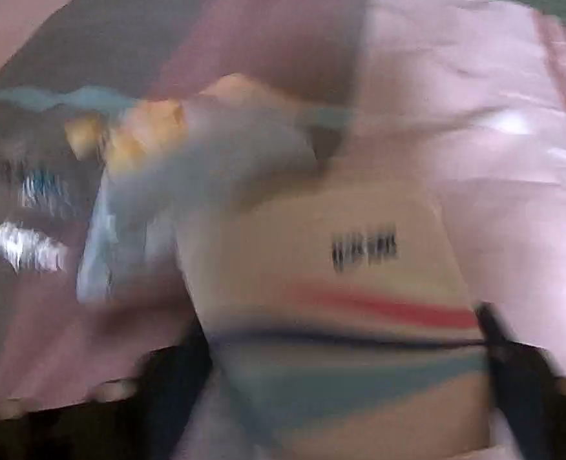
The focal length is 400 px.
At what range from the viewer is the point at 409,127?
0.566 ft

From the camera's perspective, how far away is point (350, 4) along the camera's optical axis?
24.0 centimetres

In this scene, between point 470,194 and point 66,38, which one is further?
point 66,38

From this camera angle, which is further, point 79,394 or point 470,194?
point 470,194

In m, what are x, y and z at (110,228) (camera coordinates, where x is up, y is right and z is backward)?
(0.000, -0.063, -0.135)

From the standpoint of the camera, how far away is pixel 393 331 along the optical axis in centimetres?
9.1

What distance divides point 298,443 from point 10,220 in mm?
158

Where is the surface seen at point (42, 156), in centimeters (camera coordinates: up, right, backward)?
(3.5, -12.6, -17.6)

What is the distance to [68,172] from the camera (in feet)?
0.555

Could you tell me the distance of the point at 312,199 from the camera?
104 millimetres

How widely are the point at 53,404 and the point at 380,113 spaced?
0.187m

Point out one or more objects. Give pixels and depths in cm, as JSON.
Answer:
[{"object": "plastic wrapper", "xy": [31, 208], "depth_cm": 15.9}, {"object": "paper cup", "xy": [335, 298], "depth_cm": 9.5}]

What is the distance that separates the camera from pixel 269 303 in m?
0.098

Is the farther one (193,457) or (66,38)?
(66,38)

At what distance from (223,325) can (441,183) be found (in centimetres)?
10.8

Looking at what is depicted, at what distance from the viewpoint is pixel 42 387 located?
0.387ft

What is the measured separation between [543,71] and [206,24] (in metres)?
0.230

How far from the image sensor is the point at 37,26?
0.258 metres
